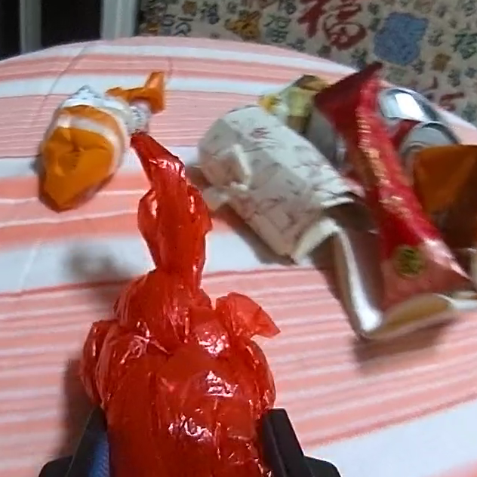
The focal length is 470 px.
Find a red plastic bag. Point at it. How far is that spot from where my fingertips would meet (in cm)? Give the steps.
Where the fingertips would meet: pixel (186, 424), depth: about 13.1 cm
Red plastic bag: pixel (176, 370), depth: about 11.5 cm
Ahead = object depth - fingertip depth = 11.5 - 13.1 = -1.6 cm
Right of the fingertips: about -0.3 cm
Down from the fingertips: about -1.8 cm
Straight-line distance = sqrt(ahead^2 + right^2 + down^2) = sqrt((-1.6)^2 + (-0.3)^2 + (-1.8)^2) = 2.4 cm
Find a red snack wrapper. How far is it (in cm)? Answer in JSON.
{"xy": [415, 257], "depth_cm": 17.5}
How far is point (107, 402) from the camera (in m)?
0.12
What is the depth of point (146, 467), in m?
0.10
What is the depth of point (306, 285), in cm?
20.7
